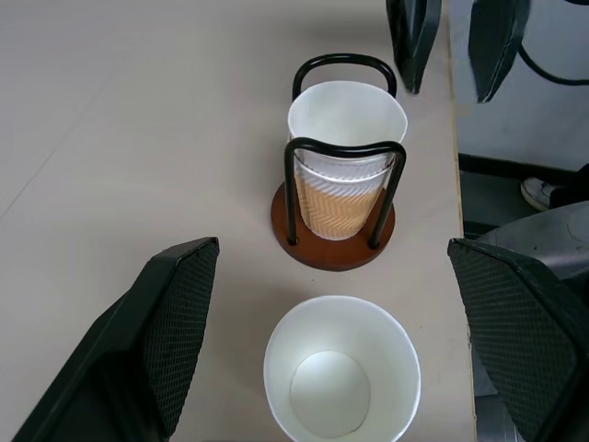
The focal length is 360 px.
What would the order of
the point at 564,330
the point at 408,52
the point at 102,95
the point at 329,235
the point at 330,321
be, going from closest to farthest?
the point at 564,330 → the point at 408,52 → the point at 330,321 → the point at 329,235 → the point at 102,95

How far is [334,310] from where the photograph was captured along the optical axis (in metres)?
0.20

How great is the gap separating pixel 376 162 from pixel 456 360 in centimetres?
15.7

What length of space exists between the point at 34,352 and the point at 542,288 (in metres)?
0.31

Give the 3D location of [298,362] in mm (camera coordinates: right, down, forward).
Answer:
(3, 96, 249)

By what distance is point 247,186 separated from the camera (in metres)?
0.33

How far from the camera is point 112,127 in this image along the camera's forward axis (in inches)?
14.83

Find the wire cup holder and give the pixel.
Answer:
[333, 252]

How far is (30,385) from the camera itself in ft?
0.81

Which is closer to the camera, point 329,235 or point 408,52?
point 408,52

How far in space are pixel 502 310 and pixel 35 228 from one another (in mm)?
358

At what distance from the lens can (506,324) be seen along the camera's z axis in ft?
0.25

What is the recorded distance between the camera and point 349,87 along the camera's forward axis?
0.800 feet

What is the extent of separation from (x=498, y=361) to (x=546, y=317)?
0.02m

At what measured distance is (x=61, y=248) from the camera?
11.90 inches

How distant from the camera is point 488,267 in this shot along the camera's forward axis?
0.08 metres

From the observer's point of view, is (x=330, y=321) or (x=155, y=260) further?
(x=330, y=321)

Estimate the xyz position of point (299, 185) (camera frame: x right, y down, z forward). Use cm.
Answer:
(0.3, -2.5, 24.4)
